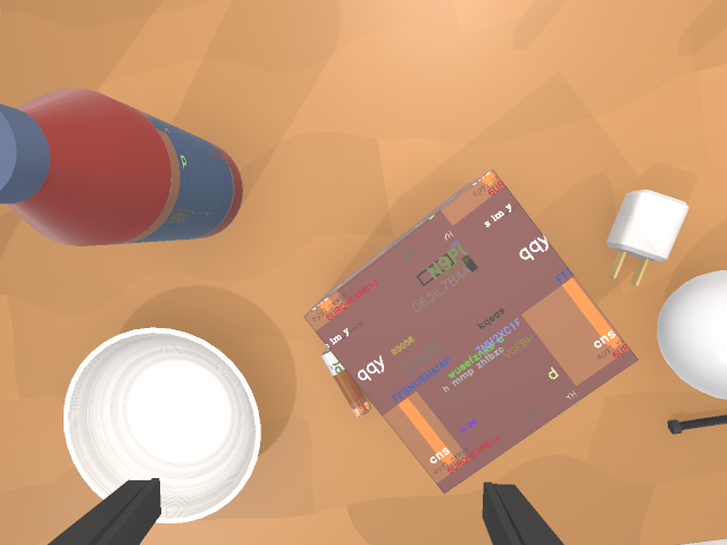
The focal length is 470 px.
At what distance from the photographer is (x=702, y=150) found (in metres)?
0.264

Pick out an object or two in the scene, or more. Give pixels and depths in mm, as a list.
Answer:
- charger (645, 229): 248 mm
- box (469, 332): 209 mm
- bottle (111, 173): 165 mm
- battery (347, 385): 281 mm
- bolt (695, 424): 274 mm
- bowl (163, 420): 298 mm

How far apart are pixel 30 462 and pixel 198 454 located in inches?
4.61

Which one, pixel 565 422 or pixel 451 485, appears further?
pixel 565 422

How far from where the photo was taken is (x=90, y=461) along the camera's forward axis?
28.3cm

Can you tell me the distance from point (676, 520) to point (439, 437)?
18.8 centimetres

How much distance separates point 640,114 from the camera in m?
0.265

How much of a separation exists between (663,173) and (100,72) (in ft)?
1.100

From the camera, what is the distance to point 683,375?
0.240 m

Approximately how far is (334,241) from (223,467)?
15.6 cm

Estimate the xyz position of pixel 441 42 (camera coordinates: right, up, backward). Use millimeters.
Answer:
(44, 131, -268)

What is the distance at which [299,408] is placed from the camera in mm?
295

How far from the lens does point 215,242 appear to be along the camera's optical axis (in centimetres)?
28.8

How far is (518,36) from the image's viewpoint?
265 millimetres

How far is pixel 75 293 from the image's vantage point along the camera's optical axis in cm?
29.8

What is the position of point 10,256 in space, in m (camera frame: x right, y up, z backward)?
(-0.224, 0.010, -0.298)

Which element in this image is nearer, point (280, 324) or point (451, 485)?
point (451, 485)
